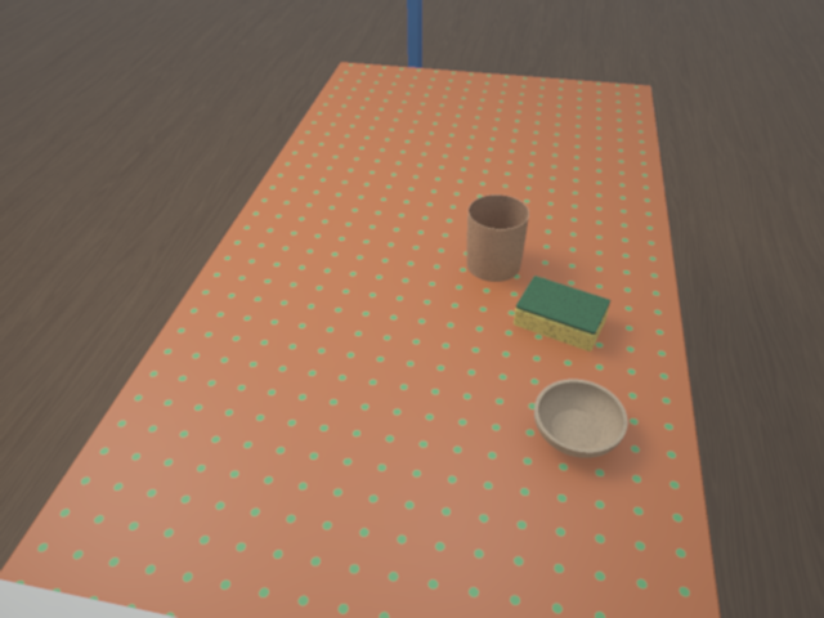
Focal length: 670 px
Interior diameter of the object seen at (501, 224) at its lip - 8 cm
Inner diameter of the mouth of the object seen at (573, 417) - 9 cm
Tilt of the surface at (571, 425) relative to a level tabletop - 0°
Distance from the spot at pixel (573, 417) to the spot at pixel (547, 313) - 14 cm
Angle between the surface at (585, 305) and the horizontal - 0°
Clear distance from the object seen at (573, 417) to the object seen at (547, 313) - 7 cm
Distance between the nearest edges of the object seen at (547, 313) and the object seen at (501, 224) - 4 cm
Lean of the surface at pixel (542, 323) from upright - 1°
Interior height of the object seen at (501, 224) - 8 cm
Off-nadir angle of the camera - 47°
